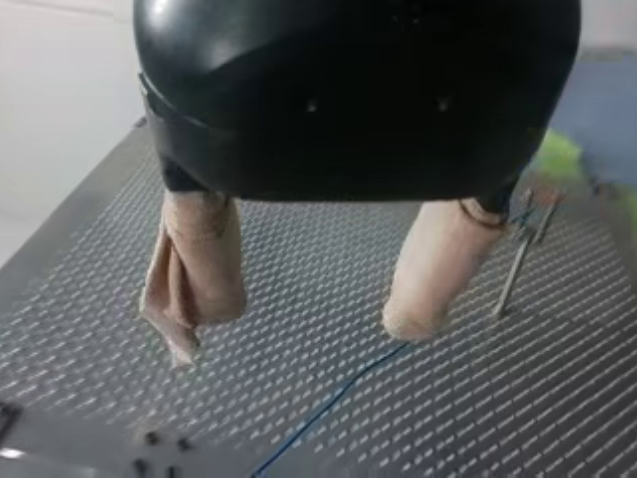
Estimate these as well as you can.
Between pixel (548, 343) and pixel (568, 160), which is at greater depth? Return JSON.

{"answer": "pixel (568, 160)"}

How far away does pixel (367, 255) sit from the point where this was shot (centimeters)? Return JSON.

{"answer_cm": 80.8}

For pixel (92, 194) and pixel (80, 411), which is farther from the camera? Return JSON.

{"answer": "pixel (92, 194)"}

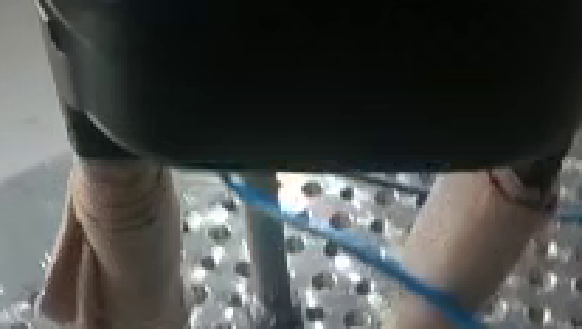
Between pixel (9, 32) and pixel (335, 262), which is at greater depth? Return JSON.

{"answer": "pixel (9, 32)"}

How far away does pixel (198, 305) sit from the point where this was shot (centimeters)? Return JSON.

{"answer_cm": 29.1}

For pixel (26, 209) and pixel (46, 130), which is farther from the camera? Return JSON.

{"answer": "pixel (46, 130)"}

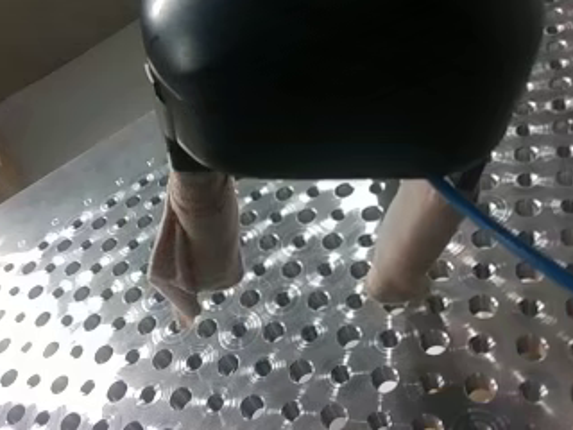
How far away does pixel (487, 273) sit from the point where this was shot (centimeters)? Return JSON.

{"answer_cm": 18.5}

